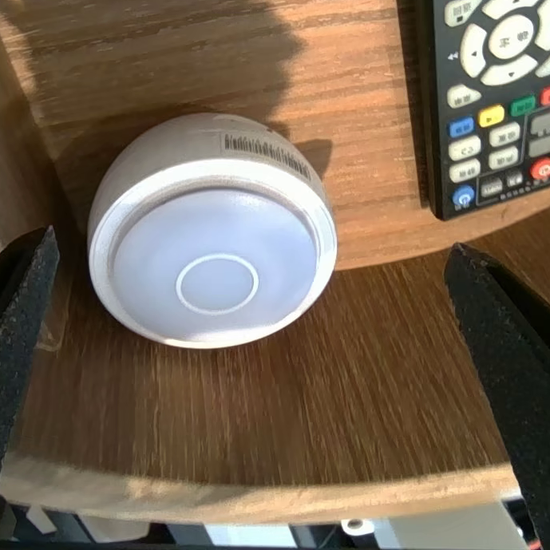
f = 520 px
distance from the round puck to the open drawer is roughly 2.8 inches
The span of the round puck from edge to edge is 3.0 inches.
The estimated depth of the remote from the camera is 6.8 inches.
